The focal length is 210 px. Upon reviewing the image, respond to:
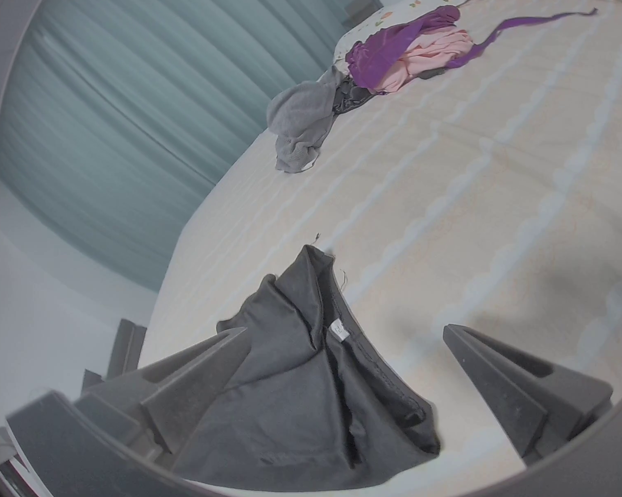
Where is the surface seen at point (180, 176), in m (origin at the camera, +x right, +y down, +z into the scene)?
(-1.052, -0.542, 1.511)

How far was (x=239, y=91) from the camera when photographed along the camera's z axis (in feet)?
3.934

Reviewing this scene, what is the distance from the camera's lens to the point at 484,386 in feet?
0.176

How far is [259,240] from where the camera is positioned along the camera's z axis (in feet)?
1.279

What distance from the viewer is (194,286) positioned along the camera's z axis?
567 millimetres

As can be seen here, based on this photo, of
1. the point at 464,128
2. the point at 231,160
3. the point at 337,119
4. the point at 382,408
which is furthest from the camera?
the point at 231,160

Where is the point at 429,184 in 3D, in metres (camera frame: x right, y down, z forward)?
(0.116, -0.062, 0.182)

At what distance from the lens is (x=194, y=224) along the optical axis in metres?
1.148

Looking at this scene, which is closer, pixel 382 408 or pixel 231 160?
pixel 382 408

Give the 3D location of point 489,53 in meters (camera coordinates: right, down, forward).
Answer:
(0.276, -0.309, 0.178)

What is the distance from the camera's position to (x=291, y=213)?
346 millimetres

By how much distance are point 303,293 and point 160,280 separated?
2.619 m

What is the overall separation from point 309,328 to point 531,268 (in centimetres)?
18.3

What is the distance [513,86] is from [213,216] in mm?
926

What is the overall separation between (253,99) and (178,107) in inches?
21.23

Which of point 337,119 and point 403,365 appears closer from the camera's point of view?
point 403,365

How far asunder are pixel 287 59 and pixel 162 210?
156.0 cm

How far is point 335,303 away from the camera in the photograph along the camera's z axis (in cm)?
20.2

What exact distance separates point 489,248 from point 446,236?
0.117 feet

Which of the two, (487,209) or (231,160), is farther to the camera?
(231,160)

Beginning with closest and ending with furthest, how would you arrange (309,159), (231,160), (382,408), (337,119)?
1. (382,408)
2. (309,159)
3. (337,119)
4. (231,160)

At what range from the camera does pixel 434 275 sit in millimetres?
145

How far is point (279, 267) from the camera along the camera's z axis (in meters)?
0.300
